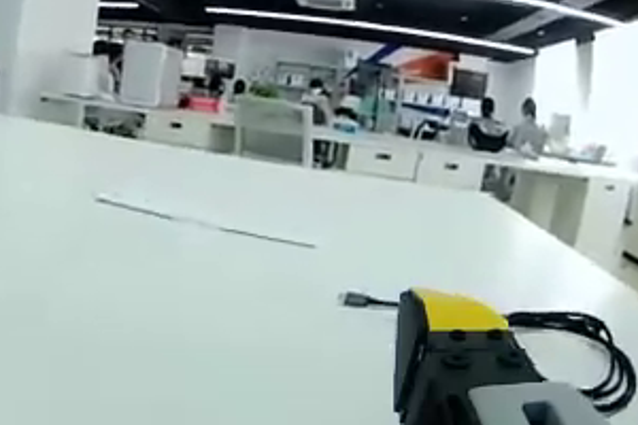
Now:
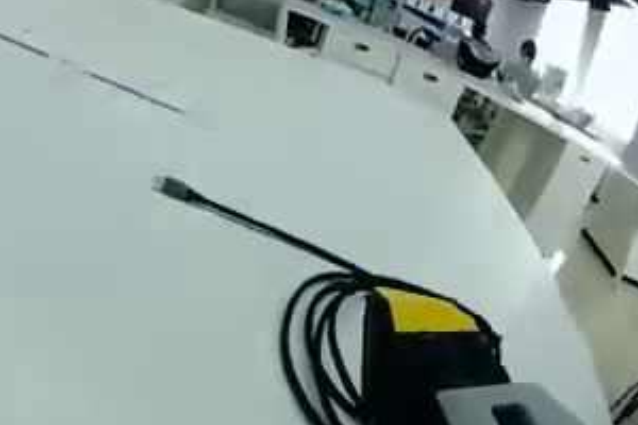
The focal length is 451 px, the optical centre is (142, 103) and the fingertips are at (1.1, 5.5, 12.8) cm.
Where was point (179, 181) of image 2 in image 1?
[357, 293]
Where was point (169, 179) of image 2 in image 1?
[349, 294]
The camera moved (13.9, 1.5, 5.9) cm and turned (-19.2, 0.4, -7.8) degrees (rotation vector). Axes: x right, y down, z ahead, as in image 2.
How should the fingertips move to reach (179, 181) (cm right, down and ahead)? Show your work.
Same point in image 1: (357, 293)
Lens distortion: too large to triangulate
Estimated depth ≈ 30.5 cm
Right of the camera = (x − centre x) × depth / focal length = (179 − 142) × 30.5 / 451 = 2.5 cm
Down from the camera = (y − centre y) × depth / focal length = (181 − 103) × 30.5 / 451 = 5.3 cm
Offset = (right, down, depth) − fingertips = (2.5, 5.3, 30.5) − (1.1, 5.5, 12.8) = (1.4, -0.2, 17.7) cm
Would the fingertips close on that exact spot? no
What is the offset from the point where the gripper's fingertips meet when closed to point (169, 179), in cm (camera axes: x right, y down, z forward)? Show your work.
Same point in image 1: (349, 294)
Lens distortion: too large to triangulate
Estimated depth ≈ 30.7 cm
Right of the camera = (x − centre x) × depth / focal length = (169 − 142) × 30.7 / 451 = 1.8 cm
Down from the camera = (y − centre y) × depth / focal length = (179 − 103) × 30.7 / 451 = 5.2 cm
Offset = (right, down, depth) − fingertips = (1.8, 5.2, 30.7) − (1.1, 5.5, 12.8) = (0.7, -0.3, 17.9) cm
Would the fingertips close on that exact spot? no
